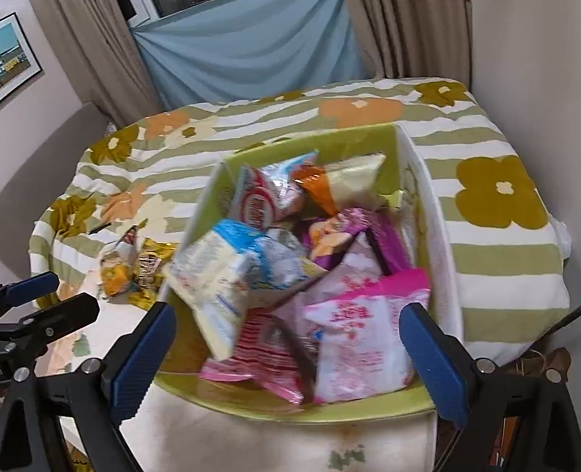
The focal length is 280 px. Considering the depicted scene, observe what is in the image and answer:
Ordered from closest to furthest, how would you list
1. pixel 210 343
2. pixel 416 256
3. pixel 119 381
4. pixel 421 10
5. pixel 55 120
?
pixel 119 381
pixel 210 343
pixel 416 256
pixel 421 10
pixel 55 120

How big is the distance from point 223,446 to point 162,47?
5.661 ft

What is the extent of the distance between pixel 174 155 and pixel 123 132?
17.07 inches

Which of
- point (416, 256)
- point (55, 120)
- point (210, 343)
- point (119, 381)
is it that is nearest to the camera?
point (119, 381)

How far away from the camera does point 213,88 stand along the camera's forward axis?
141.5 centimetres

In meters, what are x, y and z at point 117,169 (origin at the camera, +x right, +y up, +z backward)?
(-0.795, 0.300, -1.086)

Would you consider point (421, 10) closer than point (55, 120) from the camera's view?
Yes

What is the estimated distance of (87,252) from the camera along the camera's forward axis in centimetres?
83.8

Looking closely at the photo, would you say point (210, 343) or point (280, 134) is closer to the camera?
point (210, 343)

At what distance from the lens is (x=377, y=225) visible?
0.873 ft

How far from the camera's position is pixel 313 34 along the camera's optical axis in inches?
45.66

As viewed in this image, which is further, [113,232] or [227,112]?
[227,112]

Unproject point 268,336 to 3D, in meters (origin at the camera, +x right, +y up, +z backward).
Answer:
(-0.018, -0.086, -0.230)

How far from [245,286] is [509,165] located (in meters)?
0.721

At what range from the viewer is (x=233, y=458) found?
224 millimetres

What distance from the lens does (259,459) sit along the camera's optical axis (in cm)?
21.8

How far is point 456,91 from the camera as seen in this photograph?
2.746 ft

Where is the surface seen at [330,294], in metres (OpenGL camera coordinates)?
(0.032, -0.047, -0.222)

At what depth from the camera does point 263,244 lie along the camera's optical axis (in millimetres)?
220

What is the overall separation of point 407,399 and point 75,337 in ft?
1.754

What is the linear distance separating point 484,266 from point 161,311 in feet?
1.807

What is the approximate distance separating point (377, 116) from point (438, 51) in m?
0.667

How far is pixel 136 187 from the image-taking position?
103.8cm
